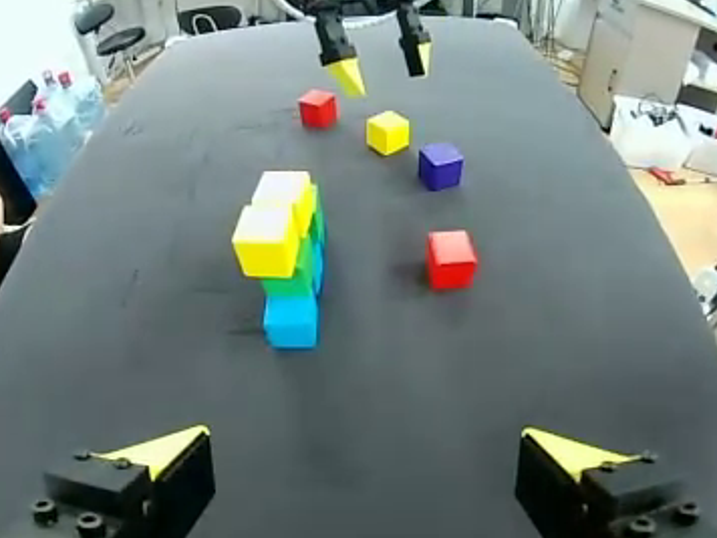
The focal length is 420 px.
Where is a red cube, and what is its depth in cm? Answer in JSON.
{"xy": [450, 250], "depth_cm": 29.5}
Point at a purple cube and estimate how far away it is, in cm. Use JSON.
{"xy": [440, 160], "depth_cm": 36.0}
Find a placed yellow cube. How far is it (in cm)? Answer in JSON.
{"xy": [293, 190], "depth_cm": 25.0}
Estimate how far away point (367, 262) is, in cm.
33.1
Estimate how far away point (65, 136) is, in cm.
146.9
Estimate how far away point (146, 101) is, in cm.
54.1
